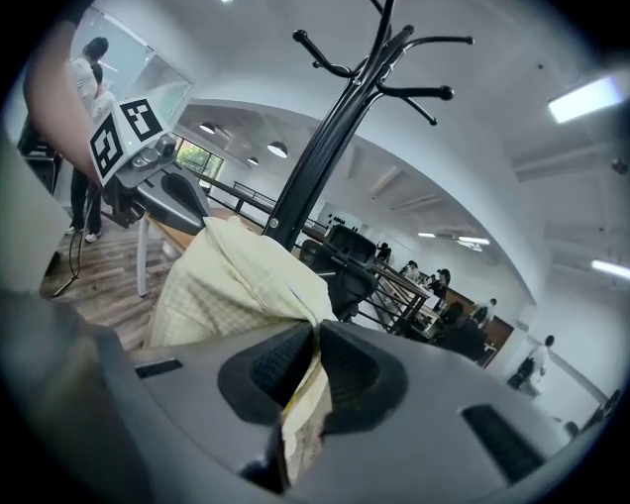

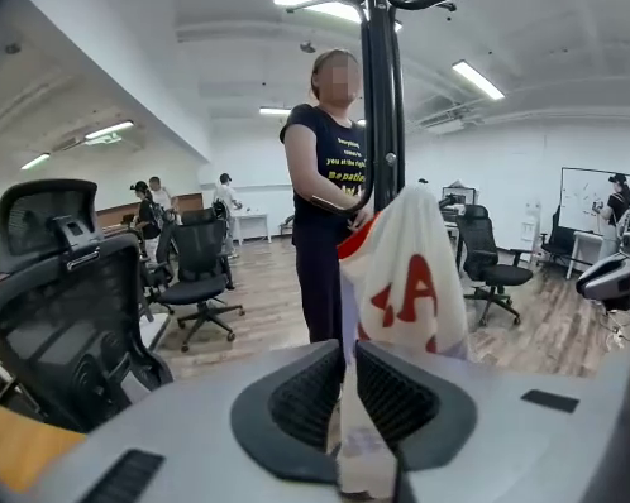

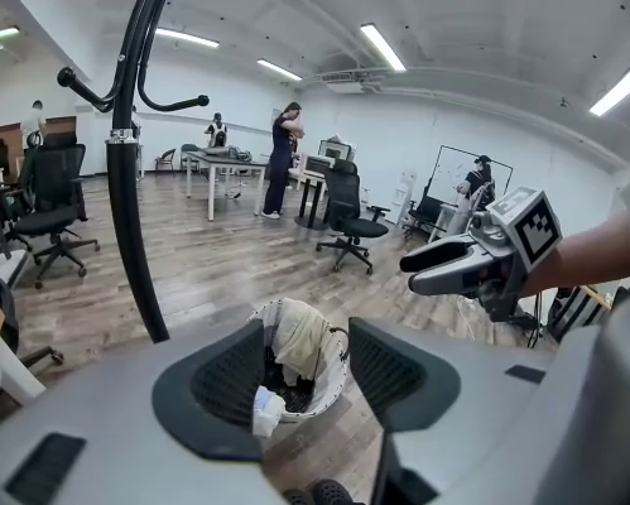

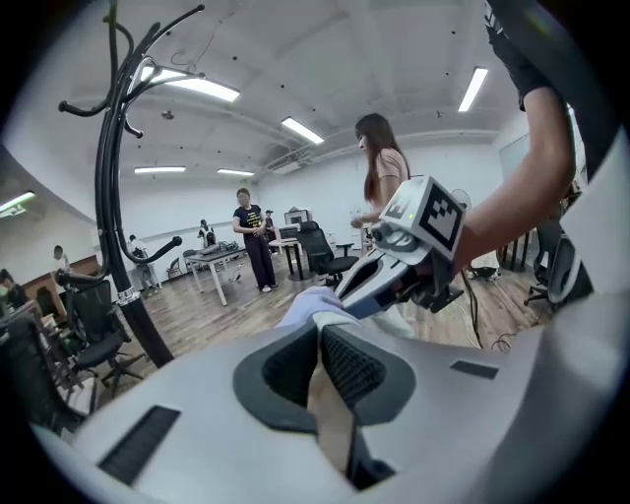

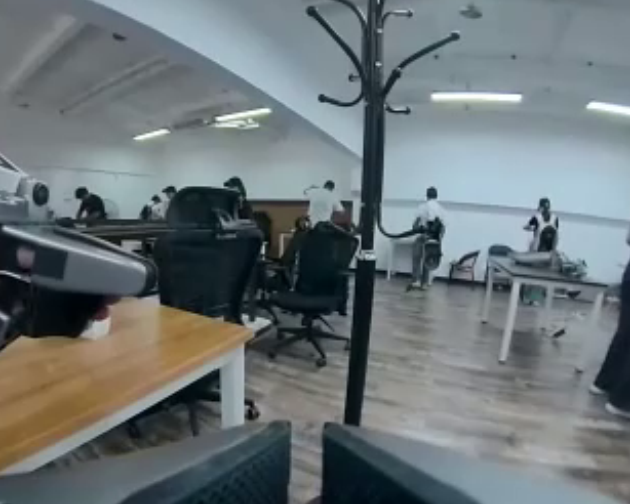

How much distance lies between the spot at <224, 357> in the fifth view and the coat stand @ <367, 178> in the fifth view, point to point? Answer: 575mm
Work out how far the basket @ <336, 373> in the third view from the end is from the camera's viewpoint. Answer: 616mm
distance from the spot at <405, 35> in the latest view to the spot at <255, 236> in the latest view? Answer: 3607mm
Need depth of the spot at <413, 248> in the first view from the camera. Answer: 5618mm
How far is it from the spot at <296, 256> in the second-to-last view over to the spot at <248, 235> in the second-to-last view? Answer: 876mm
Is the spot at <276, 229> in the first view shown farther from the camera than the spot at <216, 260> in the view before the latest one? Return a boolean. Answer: false
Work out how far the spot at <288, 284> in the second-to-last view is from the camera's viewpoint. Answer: 2526mm
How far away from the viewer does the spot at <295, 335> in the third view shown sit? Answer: 766mm
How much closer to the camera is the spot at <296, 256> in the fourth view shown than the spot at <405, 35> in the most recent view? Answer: 828mm
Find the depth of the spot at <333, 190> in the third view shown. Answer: 1953mm
